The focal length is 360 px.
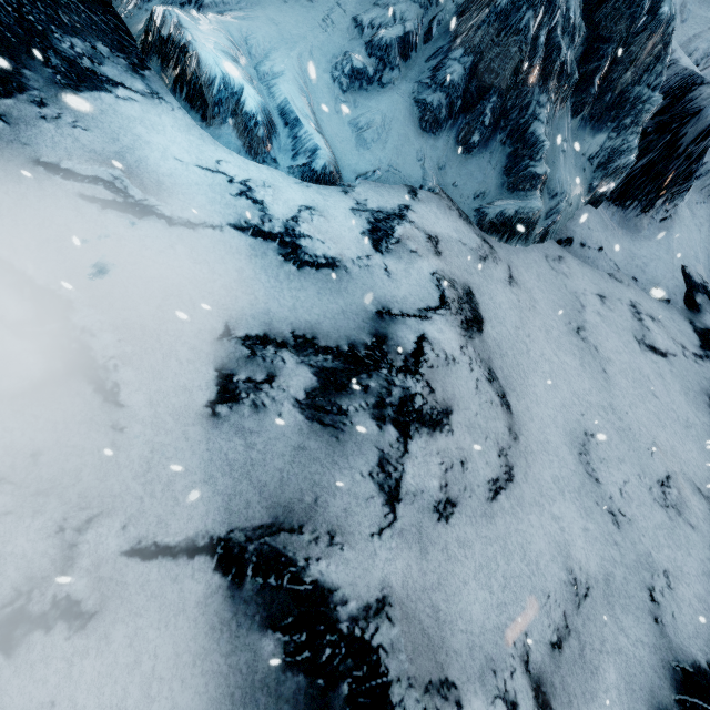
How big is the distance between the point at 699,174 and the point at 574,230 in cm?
707

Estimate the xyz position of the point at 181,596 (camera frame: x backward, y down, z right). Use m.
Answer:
(-2.59, 1.76, -1.27)

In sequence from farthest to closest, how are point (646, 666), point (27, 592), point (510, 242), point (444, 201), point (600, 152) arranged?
point (600, 152), point (510, 242), point (444, 201), point (646, 666), point (27, 592)

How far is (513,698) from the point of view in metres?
3.02

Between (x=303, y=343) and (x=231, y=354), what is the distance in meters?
0.77

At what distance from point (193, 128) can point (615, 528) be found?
7.93 m

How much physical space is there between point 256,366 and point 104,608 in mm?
2141

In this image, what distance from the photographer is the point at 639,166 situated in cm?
907

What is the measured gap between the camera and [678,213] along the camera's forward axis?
1089 centimetres

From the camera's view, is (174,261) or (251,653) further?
(174,261)

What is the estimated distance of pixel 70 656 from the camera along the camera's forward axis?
2266mm

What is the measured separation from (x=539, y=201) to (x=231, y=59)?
6014 millimetres

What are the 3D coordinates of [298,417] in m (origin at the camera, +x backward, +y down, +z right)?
(-3.49, 0.62, -0.55)

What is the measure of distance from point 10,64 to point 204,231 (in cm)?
259

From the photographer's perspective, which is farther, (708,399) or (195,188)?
(708,399)

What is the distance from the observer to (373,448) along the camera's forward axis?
3551mm

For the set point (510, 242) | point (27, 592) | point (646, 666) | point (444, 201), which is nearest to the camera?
point (27, 592)

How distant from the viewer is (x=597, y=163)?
845 centimetres

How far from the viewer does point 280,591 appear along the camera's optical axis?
275 cm

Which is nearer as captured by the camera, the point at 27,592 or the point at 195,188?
the point at 27,592

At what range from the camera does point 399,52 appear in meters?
6.39

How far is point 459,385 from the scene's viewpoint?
4453 millimetres

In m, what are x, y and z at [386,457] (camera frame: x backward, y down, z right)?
(-3.55, 1.03, 0.32)
